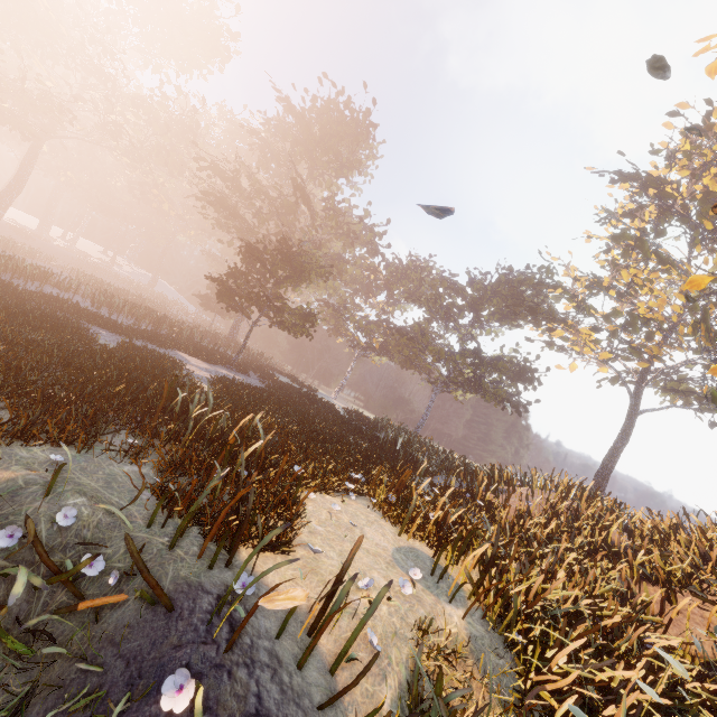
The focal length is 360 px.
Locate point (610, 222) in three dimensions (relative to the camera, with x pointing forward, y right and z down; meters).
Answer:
(32.94, 23.11, -12.51)

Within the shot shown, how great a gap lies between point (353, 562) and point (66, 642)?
3.68 meters

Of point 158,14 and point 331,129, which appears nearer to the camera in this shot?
point 331,129

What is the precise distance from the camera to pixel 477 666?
524 centimetres

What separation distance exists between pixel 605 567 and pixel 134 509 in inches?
453

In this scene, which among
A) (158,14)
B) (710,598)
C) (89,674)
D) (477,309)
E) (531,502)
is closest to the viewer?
(89,674)

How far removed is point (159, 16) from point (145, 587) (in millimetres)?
54975

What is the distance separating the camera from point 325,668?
3.73m

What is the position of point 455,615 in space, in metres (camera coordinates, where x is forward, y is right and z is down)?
(5.84, 1.58, 4.19)

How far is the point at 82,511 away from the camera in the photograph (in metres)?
4.21

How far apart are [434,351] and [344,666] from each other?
29.2m

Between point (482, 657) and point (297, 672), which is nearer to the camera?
point (297, 672)

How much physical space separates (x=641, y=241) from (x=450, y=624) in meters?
24.9

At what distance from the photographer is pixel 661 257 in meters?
21.3

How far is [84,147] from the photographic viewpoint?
170 feet

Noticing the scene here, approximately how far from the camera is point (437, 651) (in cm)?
488

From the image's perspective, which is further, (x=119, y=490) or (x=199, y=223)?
(x=199, y=223)

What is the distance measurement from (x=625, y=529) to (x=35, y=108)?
51963mm

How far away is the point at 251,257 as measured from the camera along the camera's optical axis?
813 inches

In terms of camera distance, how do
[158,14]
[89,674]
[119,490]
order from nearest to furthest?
[89,674], [119,490], [158,14]

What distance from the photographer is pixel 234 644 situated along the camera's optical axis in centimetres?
345

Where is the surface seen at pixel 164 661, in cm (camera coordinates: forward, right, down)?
(325, -176, 274)

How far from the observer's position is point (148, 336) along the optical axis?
19453mm
